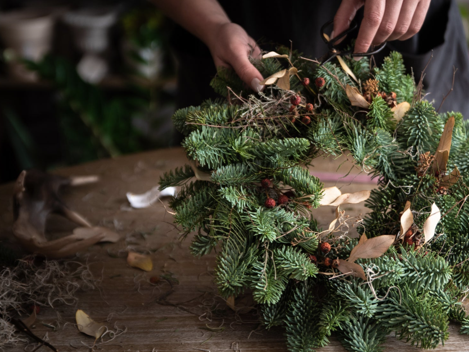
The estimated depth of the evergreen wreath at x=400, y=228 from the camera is 760 mm.
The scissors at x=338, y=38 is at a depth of 808 mm.
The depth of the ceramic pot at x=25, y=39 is 1829 mm.
